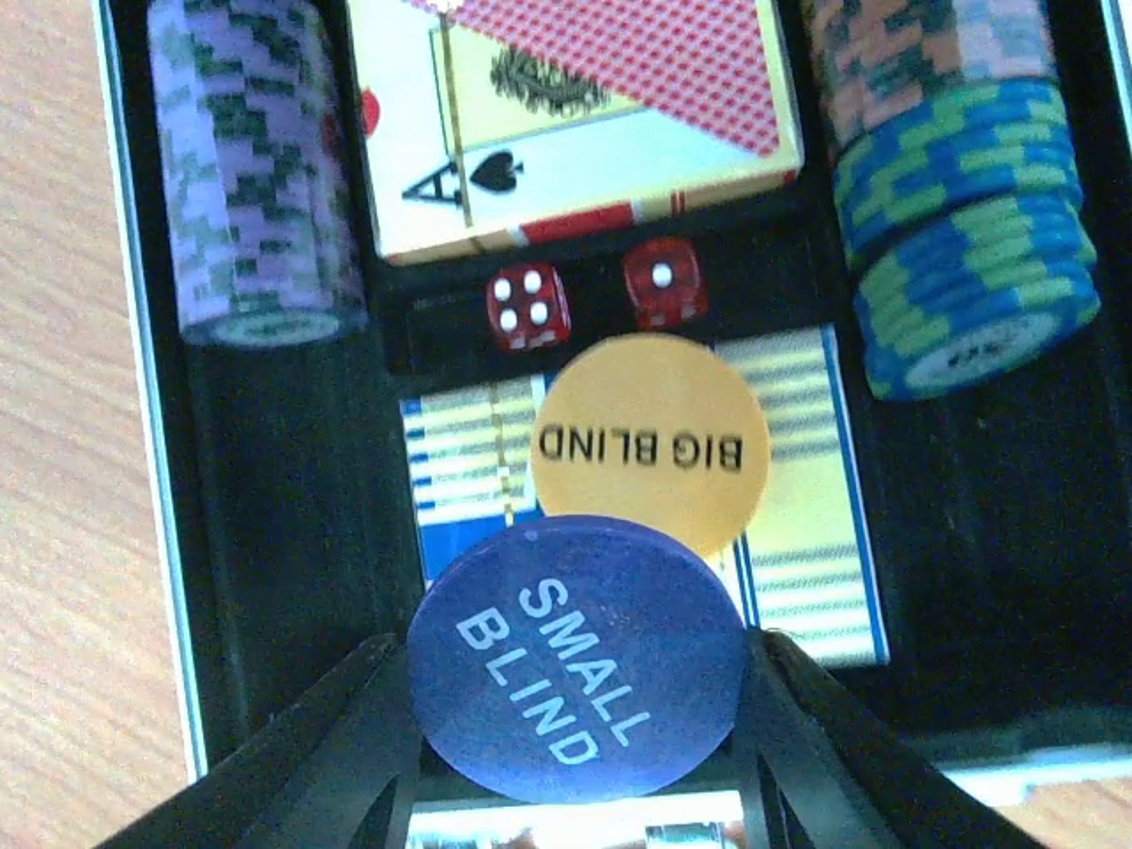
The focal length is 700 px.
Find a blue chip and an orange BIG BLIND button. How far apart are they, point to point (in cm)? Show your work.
Blue chip: pixel (579, 655), depth ≈ 9.0 cm
Orange BIG BLIND button: pixel (650, 434), depth ≈ 13.6 cm
Gap across the image ≈ 3.2 cm
Depth gap = 13.6 - 9.0 = 4.6 cm
Straight-line distance = sqrt(gap across the image^2 + depth gap^2) = sqrt(3.2^2 + 4.6^2) = 5.6 cm
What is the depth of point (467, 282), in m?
0.158
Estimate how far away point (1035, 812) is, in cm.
14.9
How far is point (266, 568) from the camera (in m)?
0.158
